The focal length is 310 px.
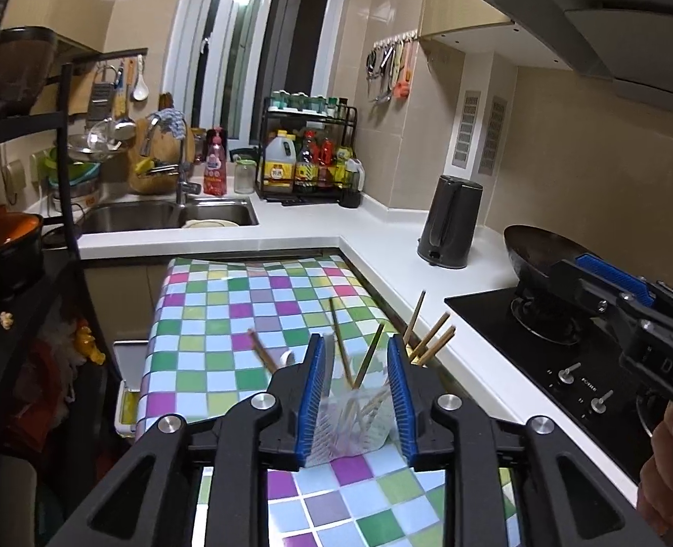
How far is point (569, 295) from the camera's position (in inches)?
4.93

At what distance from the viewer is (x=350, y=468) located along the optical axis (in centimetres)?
35.6

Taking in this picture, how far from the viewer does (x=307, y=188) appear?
1.259 meters

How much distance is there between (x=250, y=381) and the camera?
471mm

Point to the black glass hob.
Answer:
(533, 350)

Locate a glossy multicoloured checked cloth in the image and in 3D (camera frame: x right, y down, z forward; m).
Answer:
[215, 320], at (-0.243, 0.095, 0.588)

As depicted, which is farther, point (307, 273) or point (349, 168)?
point (349, 168)

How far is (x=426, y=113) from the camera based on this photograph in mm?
959

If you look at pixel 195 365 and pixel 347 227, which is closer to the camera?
pixel 195 365

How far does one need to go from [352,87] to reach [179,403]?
1.408m

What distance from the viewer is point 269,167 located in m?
1.160

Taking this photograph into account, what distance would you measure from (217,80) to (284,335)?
121.9cm

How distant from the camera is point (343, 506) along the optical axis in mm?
303

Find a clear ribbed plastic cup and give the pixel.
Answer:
[354,424]

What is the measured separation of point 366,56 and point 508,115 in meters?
0.684

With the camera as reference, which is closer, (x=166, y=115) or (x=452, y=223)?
(x=452, y=223)

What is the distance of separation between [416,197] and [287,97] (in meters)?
0.652

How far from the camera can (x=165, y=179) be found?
3.540ft

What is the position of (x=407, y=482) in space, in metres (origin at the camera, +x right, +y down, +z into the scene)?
(0.089, 0.279, 0.336)

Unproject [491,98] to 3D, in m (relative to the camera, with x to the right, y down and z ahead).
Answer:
(0.530, -0.607, 0.858)
